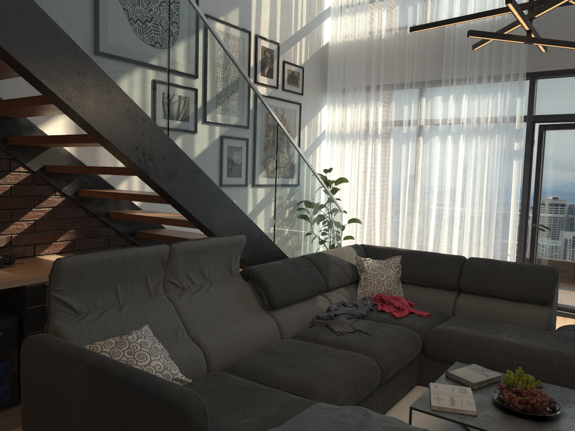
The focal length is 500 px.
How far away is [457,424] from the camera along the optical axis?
2.78m

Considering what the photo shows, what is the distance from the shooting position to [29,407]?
2.11m

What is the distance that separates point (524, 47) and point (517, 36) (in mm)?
3251

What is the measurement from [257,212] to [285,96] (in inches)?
98.9

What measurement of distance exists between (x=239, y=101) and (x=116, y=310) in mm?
1610

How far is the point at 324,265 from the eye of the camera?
3.76 meters

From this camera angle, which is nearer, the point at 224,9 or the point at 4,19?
the point at 4,19

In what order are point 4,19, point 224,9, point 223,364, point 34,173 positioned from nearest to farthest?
point 4,19, point 223,364, point 34,173, point 224,9

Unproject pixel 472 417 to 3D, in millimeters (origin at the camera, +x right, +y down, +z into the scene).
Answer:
(808, 885, 2176)

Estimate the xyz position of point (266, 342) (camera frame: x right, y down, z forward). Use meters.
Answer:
(-0.13, 0.75, 2.96)

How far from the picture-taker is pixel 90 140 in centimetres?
271

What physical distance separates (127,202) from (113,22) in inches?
70.9

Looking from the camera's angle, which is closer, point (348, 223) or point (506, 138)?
point (506, 138)

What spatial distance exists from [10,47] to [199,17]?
3.96ft

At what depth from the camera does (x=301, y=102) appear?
5968mm

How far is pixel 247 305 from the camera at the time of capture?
3075 millimetres

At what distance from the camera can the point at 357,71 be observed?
6.01 metres

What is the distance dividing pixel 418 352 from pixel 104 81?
241cm

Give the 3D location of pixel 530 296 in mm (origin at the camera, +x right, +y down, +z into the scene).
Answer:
(1718, 569, 3514)

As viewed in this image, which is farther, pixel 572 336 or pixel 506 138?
pixel 506 138

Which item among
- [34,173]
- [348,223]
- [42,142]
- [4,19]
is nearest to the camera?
[4,19]

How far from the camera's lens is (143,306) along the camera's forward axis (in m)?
2.55

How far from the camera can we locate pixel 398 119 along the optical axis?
5841 mm
